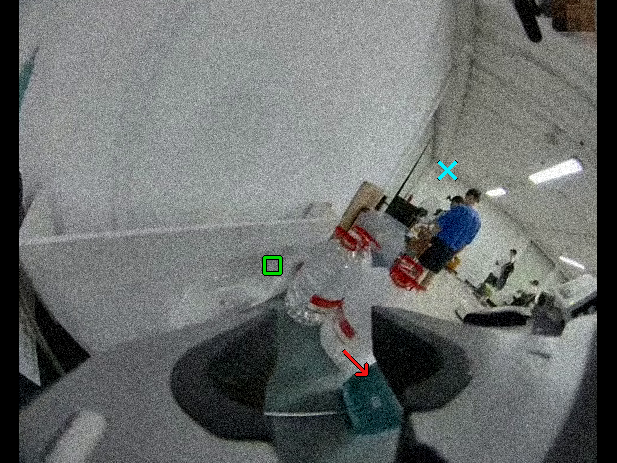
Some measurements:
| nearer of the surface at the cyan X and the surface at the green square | surface at the green square |
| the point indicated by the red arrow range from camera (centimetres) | 50.9 |
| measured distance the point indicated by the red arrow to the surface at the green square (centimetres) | 54.2 |
